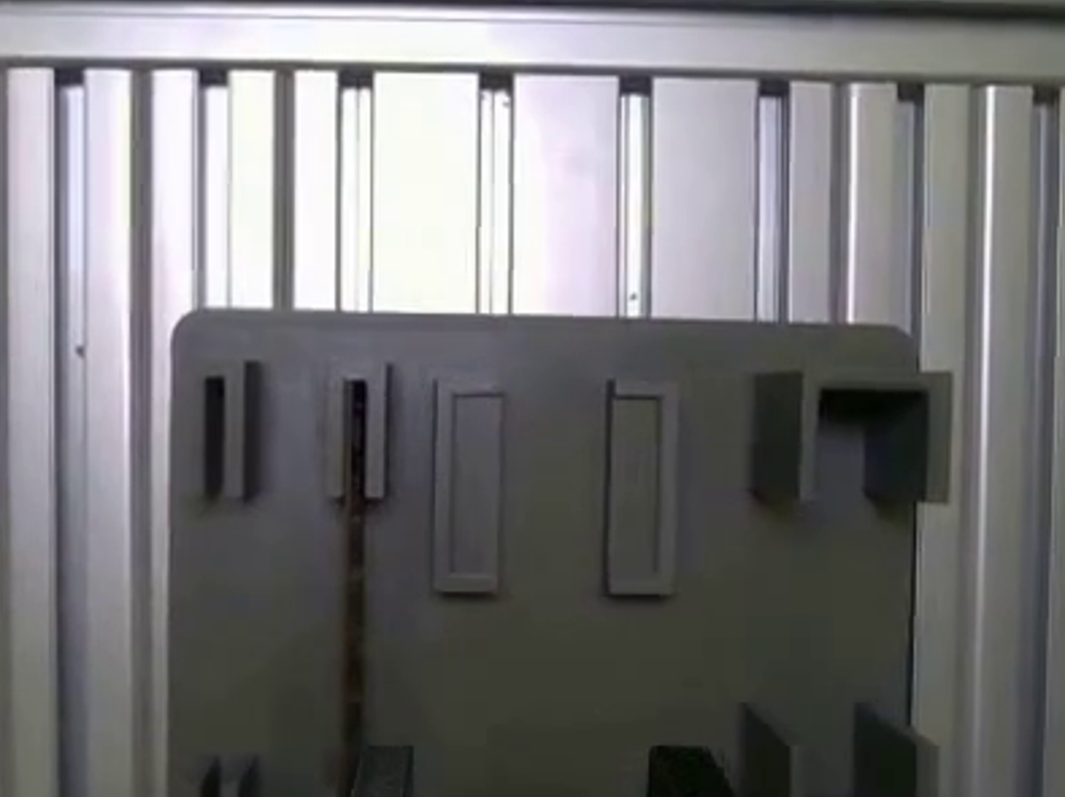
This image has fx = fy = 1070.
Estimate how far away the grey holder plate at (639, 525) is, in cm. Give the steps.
True size: about 20.6 cm
Edge pixels: (172, 680), (907, 695)
Apparent size = sqrt((907 - 172)^2 + (695 - 680)^2) = 735 px
Depth = focal length * true size / apparent size = 1070 * 20.6 / 735 = 30.0 cm
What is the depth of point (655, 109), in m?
0.30
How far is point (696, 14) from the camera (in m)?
0.30
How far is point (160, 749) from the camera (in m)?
0.30
